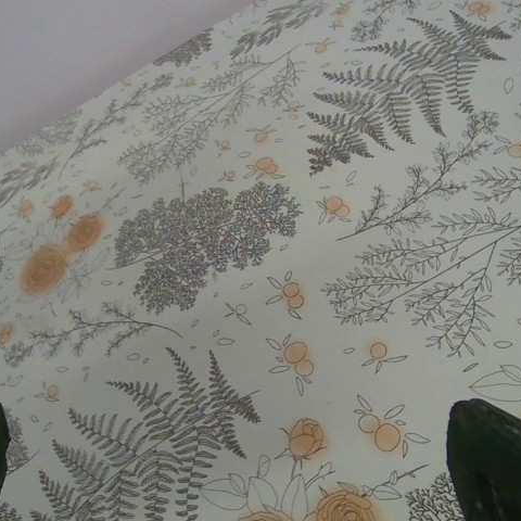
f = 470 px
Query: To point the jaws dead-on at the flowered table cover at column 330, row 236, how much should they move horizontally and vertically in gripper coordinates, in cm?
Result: right 6.4 / down 3.4
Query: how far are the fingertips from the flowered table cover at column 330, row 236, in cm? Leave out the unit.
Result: 20.1
